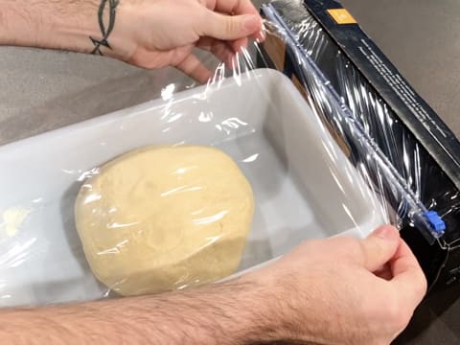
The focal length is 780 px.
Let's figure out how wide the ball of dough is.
around 0.184 metres
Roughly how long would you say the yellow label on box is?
around 0.036 metres
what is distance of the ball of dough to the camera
around 0.804 metres
